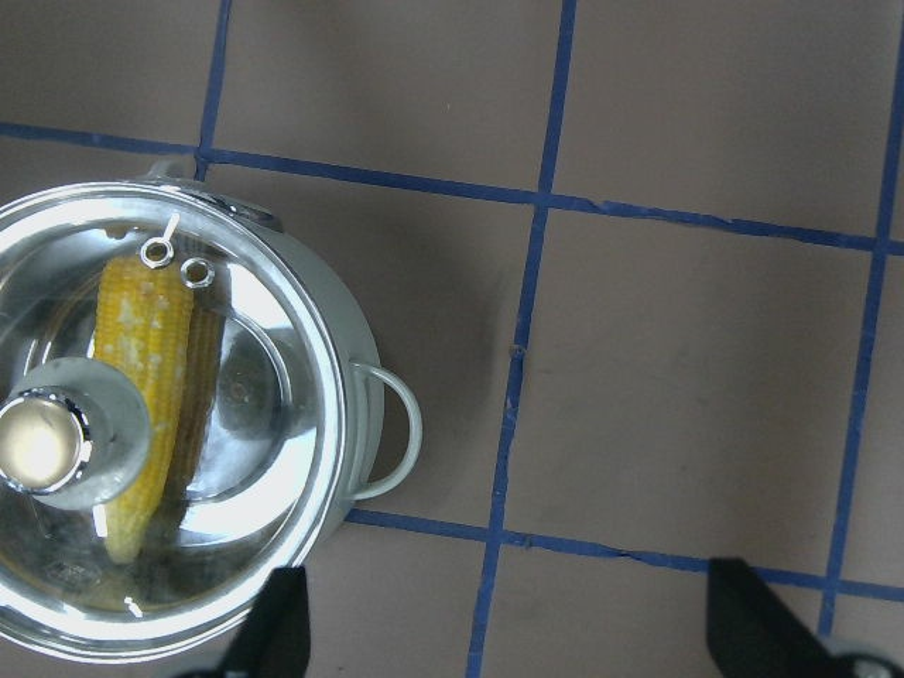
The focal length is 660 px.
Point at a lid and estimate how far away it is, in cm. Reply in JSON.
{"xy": [174, 415], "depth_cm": 39.1}
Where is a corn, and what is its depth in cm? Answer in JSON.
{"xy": [146, 302], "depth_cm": 37.4}
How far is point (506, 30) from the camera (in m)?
0.459
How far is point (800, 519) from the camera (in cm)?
45.5
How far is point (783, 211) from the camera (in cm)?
45.5
